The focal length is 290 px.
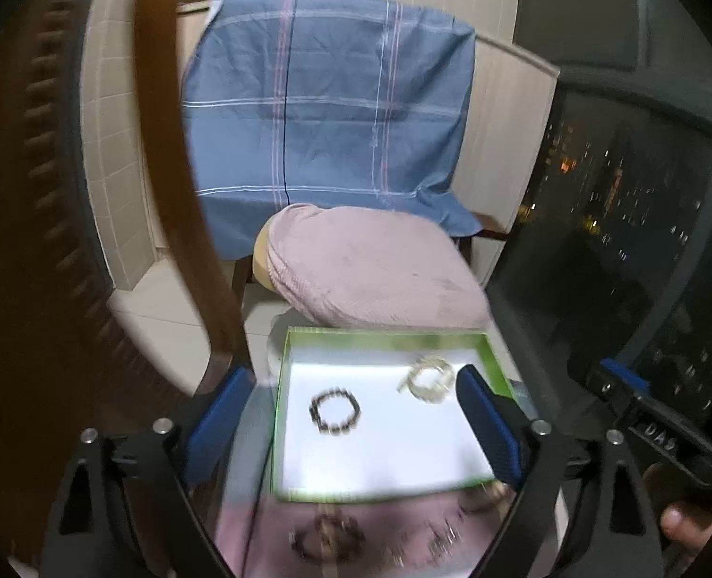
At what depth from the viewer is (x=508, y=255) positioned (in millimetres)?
1167

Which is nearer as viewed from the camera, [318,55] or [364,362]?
[364,362]

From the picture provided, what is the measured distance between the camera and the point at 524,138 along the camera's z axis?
0.858m

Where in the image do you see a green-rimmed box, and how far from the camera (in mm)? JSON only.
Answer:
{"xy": [389, 338], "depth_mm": 369}

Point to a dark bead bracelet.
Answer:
(336, 411)

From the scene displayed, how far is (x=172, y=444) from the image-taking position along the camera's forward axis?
0.205 ft

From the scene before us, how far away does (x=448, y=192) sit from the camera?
95.6cm

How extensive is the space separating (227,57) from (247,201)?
20.04 inches

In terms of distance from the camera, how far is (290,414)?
0.329 metres

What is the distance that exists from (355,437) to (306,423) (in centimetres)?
6.1

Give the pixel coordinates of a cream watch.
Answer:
[427, 379]

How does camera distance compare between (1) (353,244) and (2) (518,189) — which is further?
(2) (518,189)

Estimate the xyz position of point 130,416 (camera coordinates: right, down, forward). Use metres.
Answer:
(-0.135, 0.077, 0.122)

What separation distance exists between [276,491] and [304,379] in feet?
0.598

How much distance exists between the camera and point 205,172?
719 mm

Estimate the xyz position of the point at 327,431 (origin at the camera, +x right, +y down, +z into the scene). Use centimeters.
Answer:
(-3.3, 17.0, 31.6)

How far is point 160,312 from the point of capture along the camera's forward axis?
92.4 cm

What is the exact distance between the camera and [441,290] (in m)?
0.444

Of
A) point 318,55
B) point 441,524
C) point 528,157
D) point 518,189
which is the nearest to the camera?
point 441,524

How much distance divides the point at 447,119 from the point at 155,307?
125.3cm
